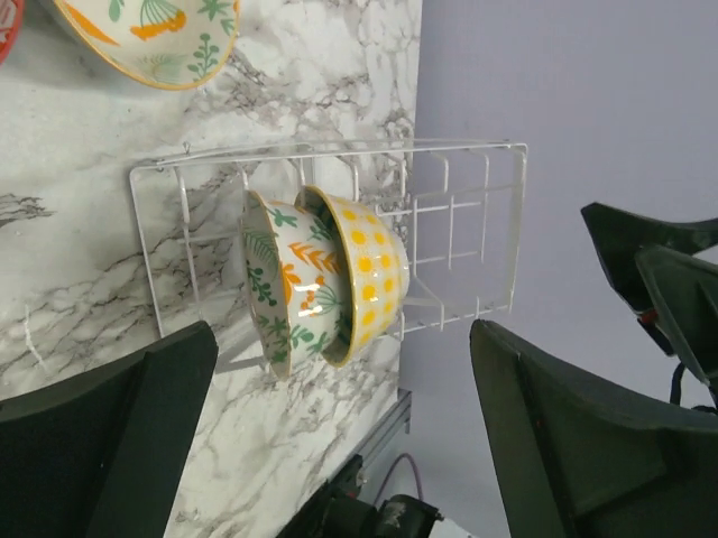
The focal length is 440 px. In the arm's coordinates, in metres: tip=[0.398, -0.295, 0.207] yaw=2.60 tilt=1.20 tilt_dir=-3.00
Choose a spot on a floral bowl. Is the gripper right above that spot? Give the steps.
Floral bowl: at (297, 280)
Going straight down, the gripper lands at: (28, 271)
Gap right in the image ≈ 0.064 m
Gap up in the image ≈ -0.005 m
Image right, in the arm's axes = (cos(yaw), sin(yaw)) = (cos(2.60), sin(2.60)) = (-0.857, 0.516)
Image up, in the arm's axes = (-sin(yaw), cos(yaw)) = (-0.516, -0.857)
Move = gap right × image right + gap up × image up = 0.064 × (-0.857, 0.516) + (-0.005) × (-0.516, -0.857) = (-0.052, 0.037) m
Target = tip + move = (0.398, -0.295) + (-0.052, 0.037) = (0.346, -0.258) m
Length of the move = √((-0.052)² + 0.037²) = 0.064 m
Lined up (within 0.02 m)? 0.064 ≥ 0.02, so no
